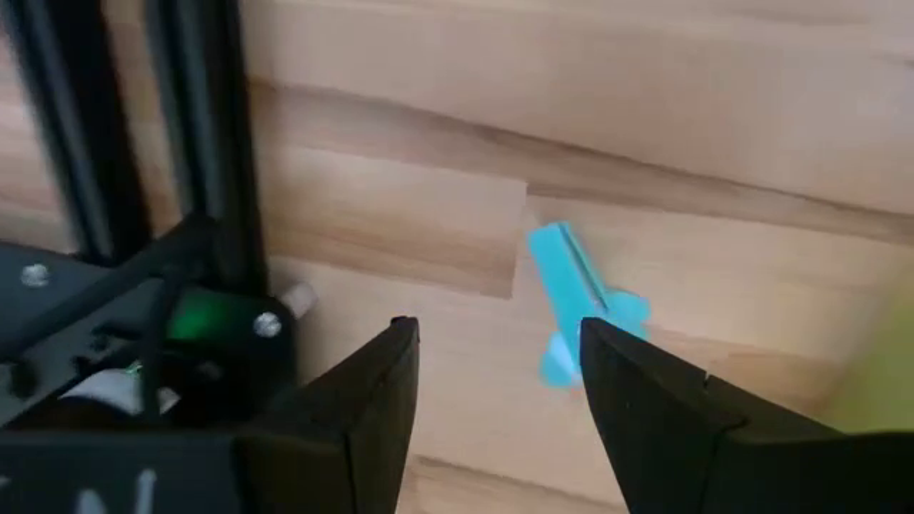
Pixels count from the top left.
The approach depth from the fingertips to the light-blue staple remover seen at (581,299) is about 29 millimetres.
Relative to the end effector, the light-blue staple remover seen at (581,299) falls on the right.
